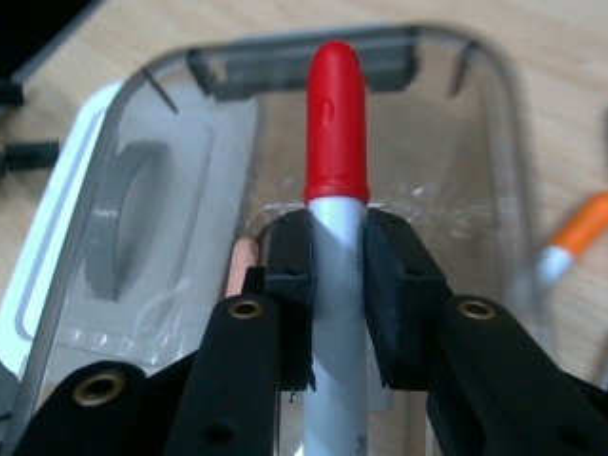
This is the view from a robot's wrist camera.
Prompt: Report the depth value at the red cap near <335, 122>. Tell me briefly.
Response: Roughly 10.3 centimeters from the viewpoint.

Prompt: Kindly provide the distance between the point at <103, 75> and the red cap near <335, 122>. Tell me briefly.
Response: About 35.6 centimeters.

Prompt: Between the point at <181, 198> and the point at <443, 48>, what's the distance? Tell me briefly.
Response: Roughly 20.9 centimeters.

